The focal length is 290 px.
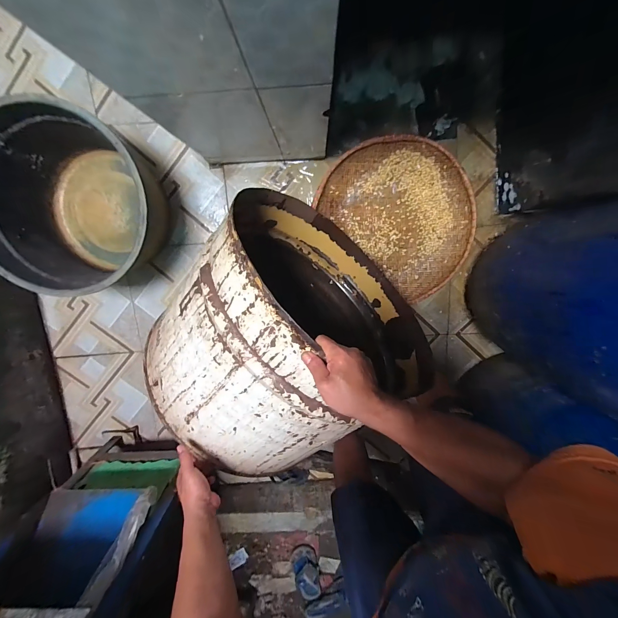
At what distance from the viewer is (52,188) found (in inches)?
37.11

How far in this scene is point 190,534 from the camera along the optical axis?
464mm

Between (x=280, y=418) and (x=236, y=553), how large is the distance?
1073mm

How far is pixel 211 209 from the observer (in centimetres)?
104.1

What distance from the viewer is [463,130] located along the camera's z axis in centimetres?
97.1

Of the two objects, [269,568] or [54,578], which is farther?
[269,568]

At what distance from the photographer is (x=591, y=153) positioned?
26.76 inches

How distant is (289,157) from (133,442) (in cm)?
127.2

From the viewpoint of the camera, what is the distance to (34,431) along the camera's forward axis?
1.038 m

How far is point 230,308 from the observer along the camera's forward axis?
466mm

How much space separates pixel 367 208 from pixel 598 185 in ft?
1.947

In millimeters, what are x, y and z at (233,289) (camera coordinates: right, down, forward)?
(-121, -32, 459)

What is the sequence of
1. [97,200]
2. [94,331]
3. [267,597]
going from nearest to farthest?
[97,200]
[94,331]
[267,597]

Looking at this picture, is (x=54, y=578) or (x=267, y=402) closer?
(x=267, y=402)

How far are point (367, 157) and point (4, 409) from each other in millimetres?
1475

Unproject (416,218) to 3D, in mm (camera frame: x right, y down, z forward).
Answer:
(386, -323, 1027)

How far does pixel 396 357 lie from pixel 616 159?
2.160 feet

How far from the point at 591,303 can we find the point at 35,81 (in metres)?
1.610

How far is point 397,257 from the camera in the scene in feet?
3.488

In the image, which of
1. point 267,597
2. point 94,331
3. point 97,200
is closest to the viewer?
point 97,200

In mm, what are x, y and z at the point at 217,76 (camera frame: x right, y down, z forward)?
(-151, -385, 474)

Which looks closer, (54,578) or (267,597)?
(54,578)

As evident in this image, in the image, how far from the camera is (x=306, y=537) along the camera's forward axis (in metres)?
1.171
